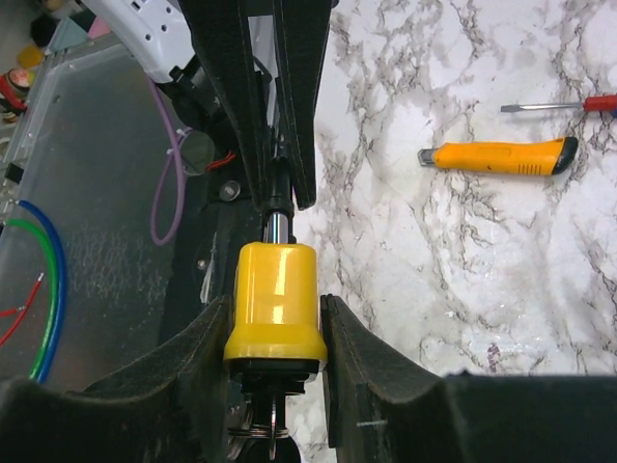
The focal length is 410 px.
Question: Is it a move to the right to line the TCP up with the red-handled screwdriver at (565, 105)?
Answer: Yes.

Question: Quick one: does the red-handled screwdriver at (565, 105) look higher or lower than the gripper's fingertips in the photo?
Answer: Higher.

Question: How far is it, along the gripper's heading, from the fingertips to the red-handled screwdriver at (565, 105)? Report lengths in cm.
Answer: 28.6 cm.

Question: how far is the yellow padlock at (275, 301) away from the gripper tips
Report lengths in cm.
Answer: 4.1 cm.

